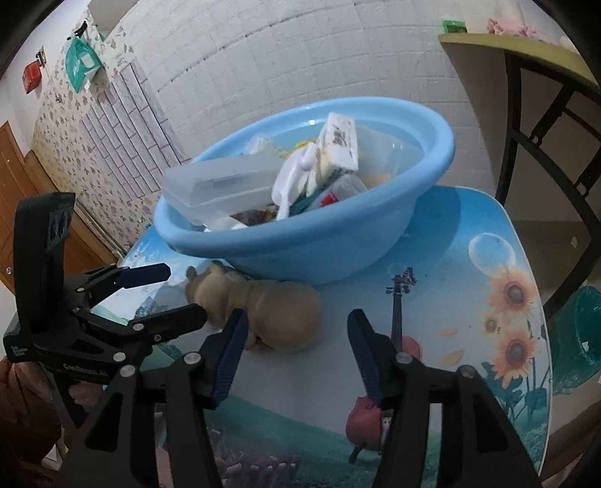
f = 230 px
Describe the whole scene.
A large blue basin filled with plastic containers and other items sits on a table printed with sunflowers and musical instruments, and a tan stuffed toy lies beneath its side. Black gripper parts reach in from the left and bottom of the view. Behind the table are a white brick-patterned wall, a patterned section of wall with hanging bags, and another table with black legs on the right.

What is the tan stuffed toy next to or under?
The tan stuffed toy is on the table, under the side of the blue basin.

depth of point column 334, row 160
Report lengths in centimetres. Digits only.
13.3

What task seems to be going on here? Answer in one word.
Manipulation

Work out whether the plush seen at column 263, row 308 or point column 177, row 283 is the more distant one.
point column 177, row 283

